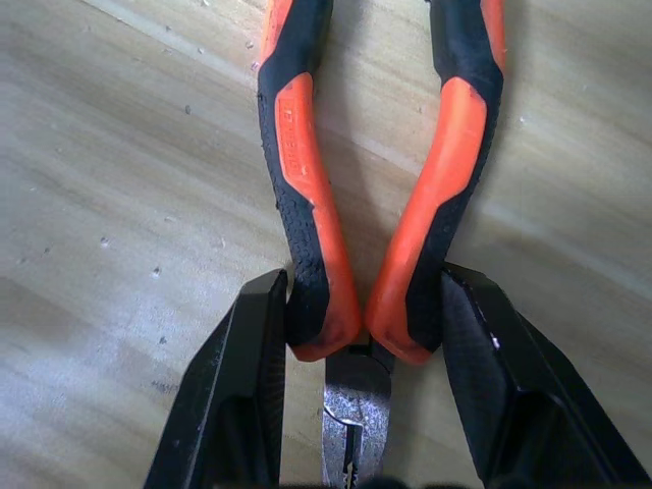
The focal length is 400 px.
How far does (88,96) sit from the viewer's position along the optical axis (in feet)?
0.355

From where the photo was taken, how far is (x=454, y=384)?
8.5 cm

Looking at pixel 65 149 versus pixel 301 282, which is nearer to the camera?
pixel 301 282

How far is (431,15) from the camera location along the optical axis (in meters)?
0.095

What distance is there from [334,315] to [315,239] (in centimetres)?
1.7

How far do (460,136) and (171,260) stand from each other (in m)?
0.078

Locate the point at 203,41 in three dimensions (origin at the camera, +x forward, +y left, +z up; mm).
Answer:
(107, 32, 55)

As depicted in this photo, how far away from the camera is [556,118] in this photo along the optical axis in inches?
4.08

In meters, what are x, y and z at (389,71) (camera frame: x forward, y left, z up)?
(0.104, -0.018, 0.045)

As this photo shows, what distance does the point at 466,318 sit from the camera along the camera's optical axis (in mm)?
78

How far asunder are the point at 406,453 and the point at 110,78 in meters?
0.126

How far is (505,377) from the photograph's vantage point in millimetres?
65

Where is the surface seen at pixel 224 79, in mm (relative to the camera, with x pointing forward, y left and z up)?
(107, 26, 44)

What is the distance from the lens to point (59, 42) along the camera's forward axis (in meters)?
0.109

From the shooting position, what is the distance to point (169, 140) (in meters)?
0.107

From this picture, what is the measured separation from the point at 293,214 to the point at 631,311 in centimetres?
9.1

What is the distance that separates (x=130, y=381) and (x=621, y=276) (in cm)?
13.2

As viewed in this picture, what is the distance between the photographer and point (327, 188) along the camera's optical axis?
0.296 ft

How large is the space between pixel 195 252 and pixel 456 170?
0.069m
